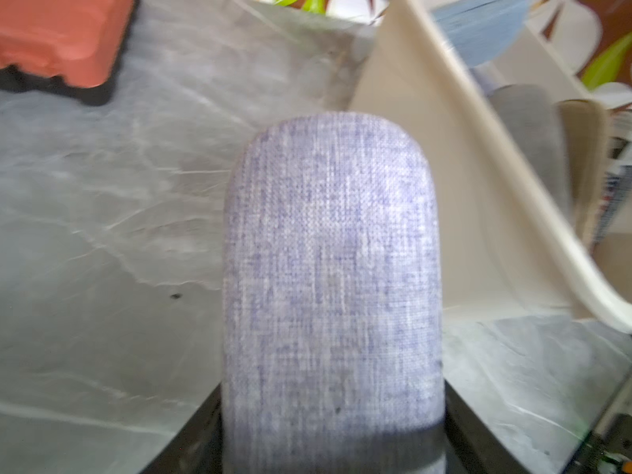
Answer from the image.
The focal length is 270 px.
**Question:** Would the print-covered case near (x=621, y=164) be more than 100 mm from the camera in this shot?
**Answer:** Yes

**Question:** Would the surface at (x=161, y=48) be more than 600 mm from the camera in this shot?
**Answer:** No

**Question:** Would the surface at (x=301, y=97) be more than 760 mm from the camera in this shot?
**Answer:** No

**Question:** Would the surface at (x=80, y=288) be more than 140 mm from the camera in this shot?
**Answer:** Yes

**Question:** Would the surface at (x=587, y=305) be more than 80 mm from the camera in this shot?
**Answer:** Yes

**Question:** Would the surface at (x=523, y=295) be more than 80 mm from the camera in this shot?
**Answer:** Yes

